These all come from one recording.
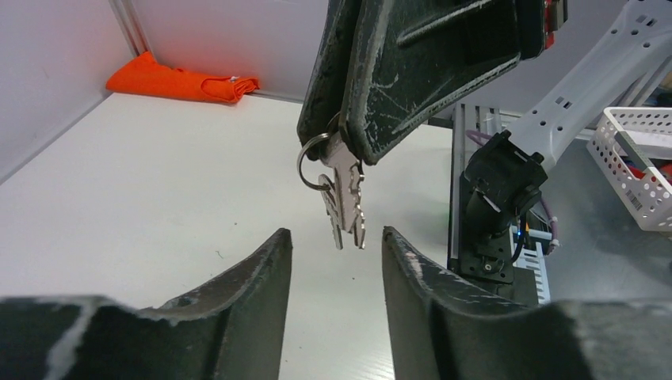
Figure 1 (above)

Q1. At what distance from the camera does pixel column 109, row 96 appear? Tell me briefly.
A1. 70.9 centimetres.

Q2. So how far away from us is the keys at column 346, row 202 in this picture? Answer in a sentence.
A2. The camera is 10.6 centimetres from the keys at column 346, row 202.

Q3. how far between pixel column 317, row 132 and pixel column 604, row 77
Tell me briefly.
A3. Roughly 40.4 centimetres in a straight line.

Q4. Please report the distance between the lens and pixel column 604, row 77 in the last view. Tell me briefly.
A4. 36.3 centimetres or so.

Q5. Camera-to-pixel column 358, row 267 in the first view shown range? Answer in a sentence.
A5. It's 46.3 centimetres away.

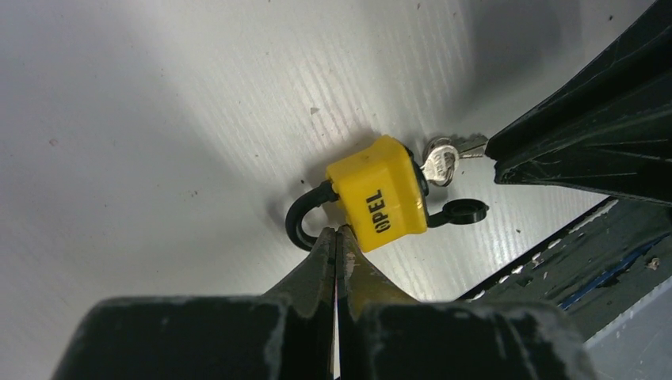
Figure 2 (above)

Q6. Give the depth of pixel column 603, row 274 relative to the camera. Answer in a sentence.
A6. It's 26.6 centimetres away.

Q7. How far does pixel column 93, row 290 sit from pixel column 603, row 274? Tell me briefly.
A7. Approximately 33.6 centimetres.

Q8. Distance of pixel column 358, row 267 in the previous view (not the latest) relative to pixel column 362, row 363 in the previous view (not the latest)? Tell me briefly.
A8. Straight line: 12.2 centimetres.

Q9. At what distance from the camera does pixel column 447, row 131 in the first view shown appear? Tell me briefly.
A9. Roughly 65.9 centimetres.

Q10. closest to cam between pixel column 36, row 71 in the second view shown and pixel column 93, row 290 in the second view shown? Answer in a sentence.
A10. That would be pixel column 36, row 71 in the second view shown.

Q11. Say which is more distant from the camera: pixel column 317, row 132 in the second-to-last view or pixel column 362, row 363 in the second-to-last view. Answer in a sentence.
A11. Pixel column 362, row 363 in the second-to-last view lies farther out.

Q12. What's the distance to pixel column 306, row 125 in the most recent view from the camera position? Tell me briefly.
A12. 15.9 centimetres from the camera.

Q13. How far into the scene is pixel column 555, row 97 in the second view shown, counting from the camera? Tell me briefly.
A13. 14.7 centimetres or so.

